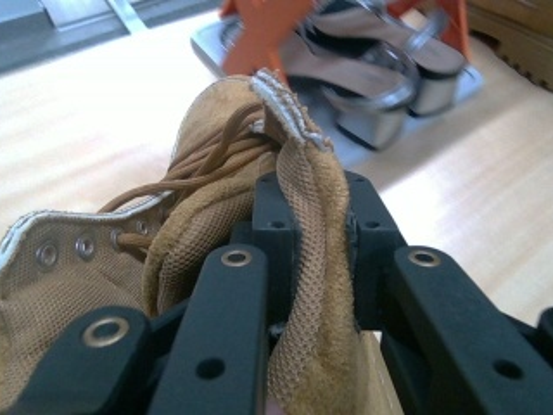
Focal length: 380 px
what's the real distance the silver sandals at 367,78 to point 299,381
[cm]
29.3
what depth is the silver sandals at 367,78 at
[cm]
32.0
Say which is nearer to the lens: point 427,279 or point 343,149.
point 427,279
Compute the depth of point 26,26 in camera coordinates. [cm]
139.3
Range to point 299,381 in cm?
7.8
